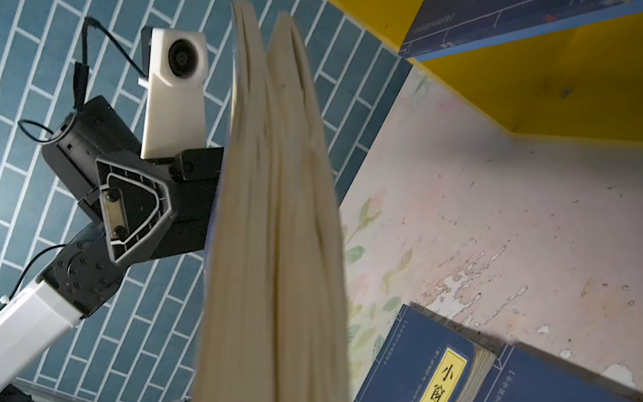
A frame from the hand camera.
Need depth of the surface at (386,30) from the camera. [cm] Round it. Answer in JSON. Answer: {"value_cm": 36}
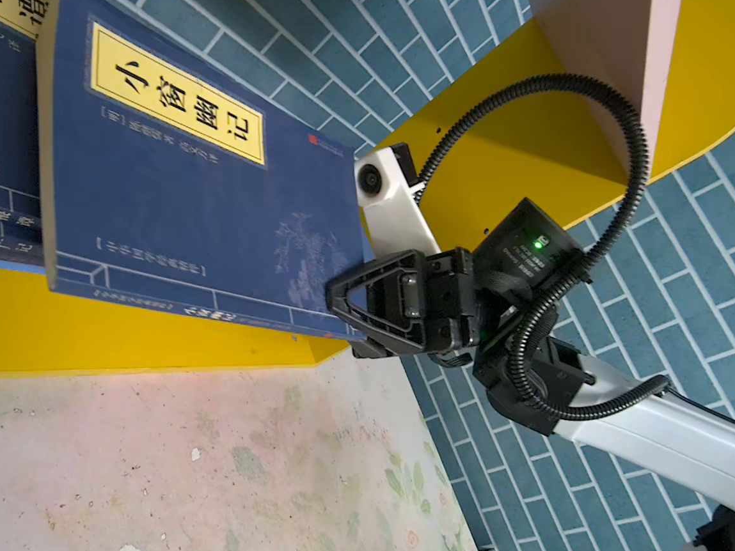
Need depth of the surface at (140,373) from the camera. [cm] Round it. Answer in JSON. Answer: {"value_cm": 36}
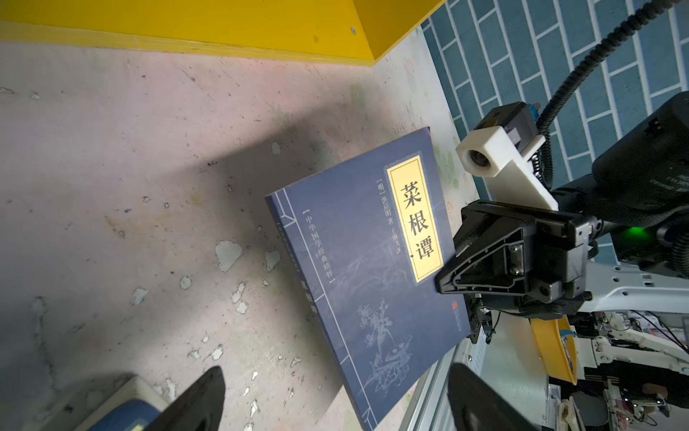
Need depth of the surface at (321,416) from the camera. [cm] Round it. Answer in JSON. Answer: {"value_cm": 20}
